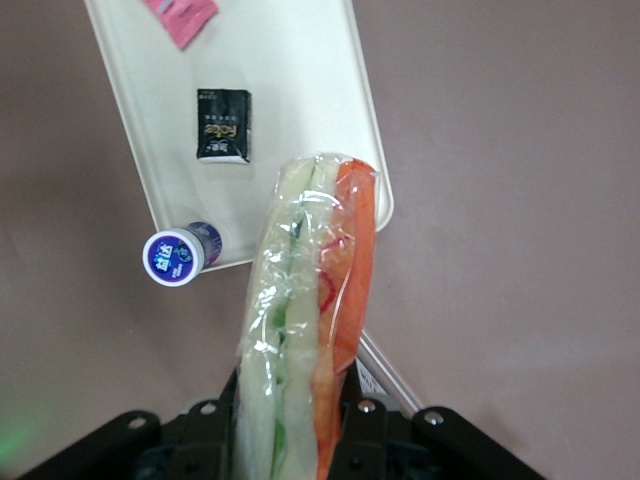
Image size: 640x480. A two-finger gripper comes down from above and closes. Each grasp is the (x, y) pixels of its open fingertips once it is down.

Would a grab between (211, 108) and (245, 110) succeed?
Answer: No

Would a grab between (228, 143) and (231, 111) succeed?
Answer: No

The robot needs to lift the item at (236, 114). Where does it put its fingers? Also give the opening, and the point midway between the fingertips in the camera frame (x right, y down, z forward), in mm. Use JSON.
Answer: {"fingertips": [[195, 125], [262, 129]], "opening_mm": 73, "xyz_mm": [-103, -121, 413]}

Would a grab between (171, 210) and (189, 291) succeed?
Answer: Yes

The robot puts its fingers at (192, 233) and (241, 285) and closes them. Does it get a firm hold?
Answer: No

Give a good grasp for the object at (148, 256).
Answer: [[165, 219], [201, 284]]

